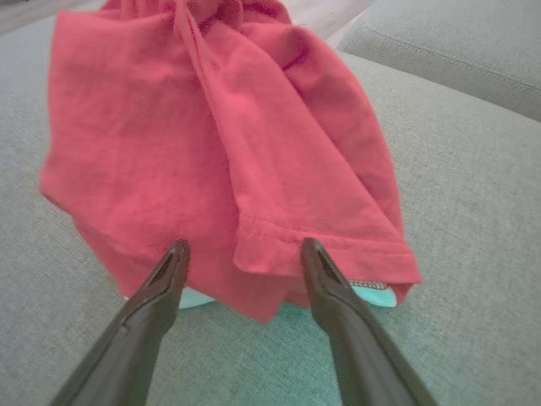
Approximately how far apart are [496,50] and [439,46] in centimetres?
7.8

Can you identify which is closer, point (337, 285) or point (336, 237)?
point (337, 285)

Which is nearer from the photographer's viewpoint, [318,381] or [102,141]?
[102,141]

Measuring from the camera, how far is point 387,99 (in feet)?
0.908

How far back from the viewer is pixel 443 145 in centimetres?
23.7

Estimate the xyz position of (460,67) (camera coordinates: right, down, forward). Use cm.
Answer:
(28.6, -20.4, 45.6)

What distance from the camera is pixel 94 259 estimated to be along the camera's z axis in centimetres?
15.9

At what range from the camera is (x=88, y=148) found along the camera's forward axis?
98mm

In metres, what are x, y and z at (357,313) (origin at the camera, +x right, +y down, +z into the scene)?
(0.023, 0.030, 0.075)

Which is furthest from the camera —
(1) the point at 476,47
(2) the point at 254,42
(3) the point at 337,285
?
(1) the point at 476,47

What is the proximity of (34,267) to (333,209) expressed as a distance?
0.184 meters

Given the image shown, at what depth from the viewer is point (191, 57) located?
0.098m

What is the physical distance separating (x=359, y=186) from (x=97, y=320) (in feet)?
0.504

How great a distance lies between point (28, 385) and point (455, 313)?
0.233 meters

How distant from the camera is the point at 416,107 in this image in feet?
0.897

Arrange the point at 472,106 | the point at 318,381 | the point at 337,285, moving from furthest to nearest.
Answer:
the point at 472,106 → the point at 318,381 → the point at 337,285

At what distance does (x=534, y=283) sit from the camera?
167 millimetres

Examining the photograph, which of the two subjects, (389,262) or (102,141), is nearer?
(102,141)

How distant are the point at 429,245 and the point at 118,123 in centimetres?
17.9

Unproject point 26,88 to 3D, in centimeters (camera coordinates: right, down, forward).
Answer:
(-24.8, -11.8, 26.0)

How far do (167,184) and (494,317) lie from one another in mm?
181

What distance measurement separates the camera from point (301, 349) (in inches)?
5.40

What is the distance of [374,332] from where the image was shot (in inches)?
2.72
